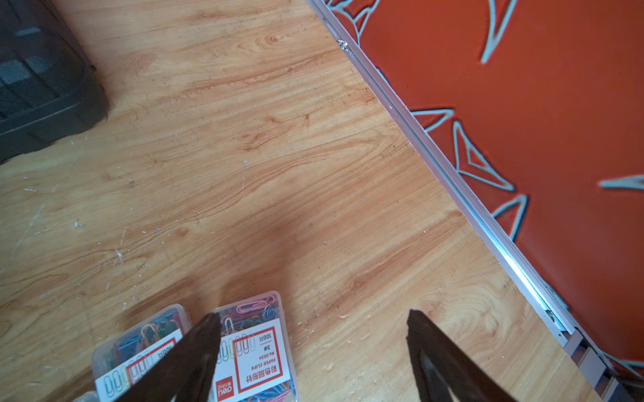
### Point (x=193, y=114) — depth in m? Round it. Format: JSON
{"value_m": 0.24}

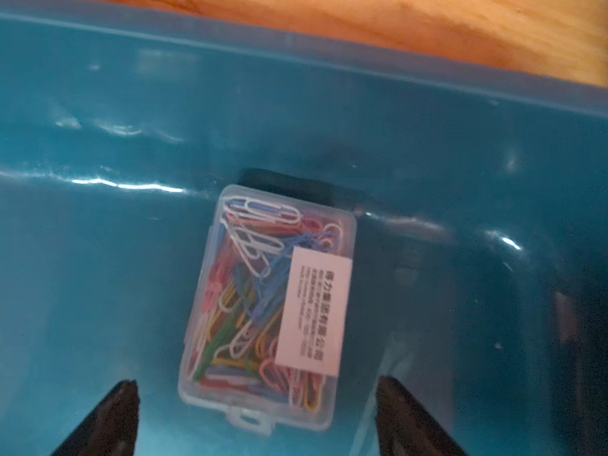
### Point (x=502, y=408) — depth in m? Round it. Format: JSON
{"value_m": 0.15}

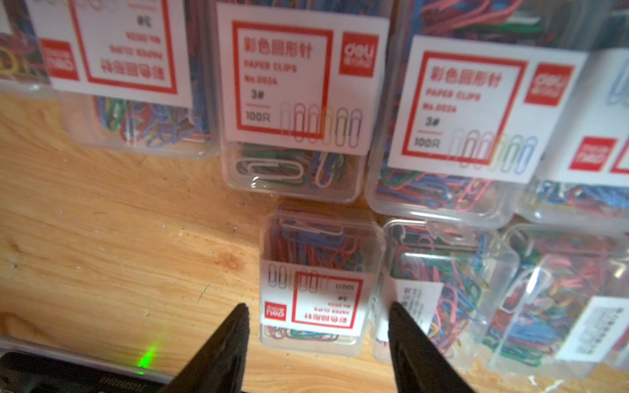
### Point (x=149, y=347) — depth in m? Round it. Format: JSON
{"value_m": 0.16}

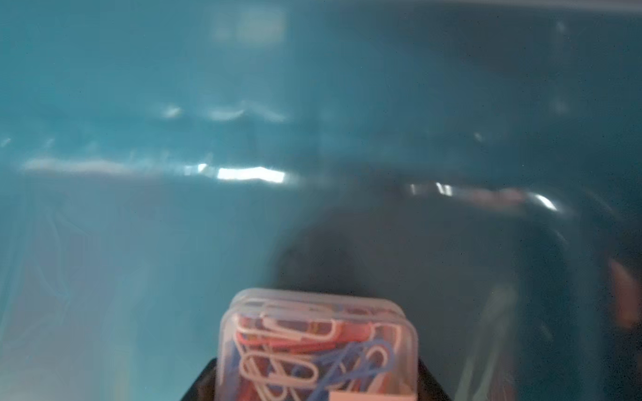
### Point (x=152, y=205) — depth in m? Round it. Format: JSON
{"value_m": 0.12}

